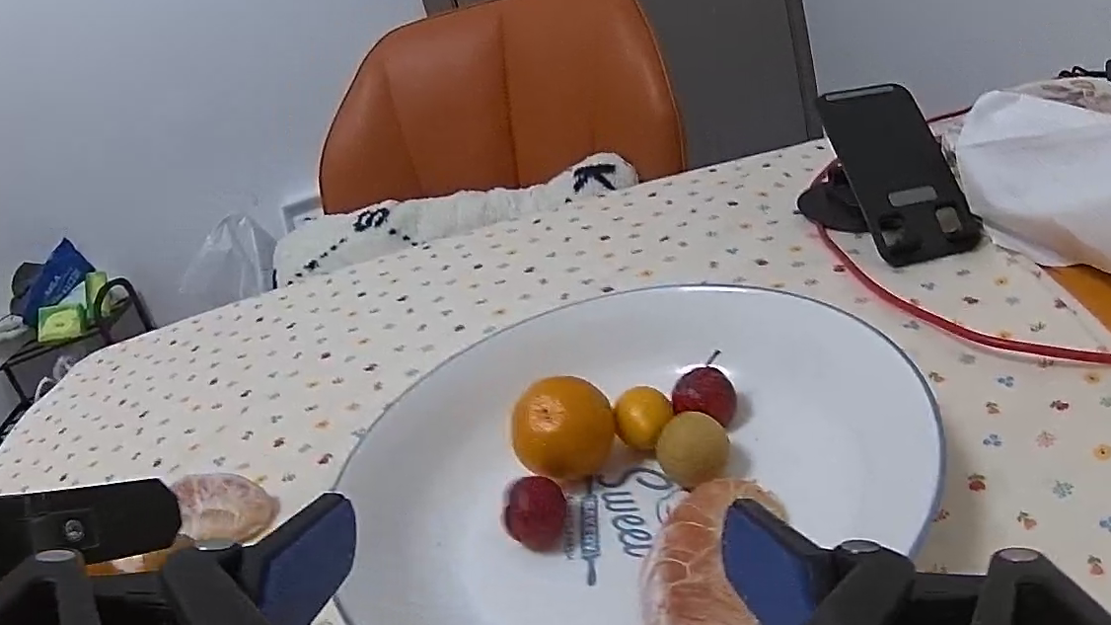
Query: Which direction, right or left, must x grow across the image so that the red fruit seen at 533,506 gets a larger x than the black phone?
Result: left
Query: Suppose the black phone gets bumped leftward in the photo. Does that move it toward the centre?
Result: yes
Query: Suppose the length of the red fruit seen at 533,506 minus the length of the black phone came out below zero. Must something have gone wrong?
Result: no
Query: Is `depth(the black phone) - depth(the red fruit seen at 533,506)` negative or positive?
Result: positive
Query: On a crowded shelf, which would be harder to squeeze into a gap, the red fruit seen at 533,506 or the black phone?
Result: the black phone
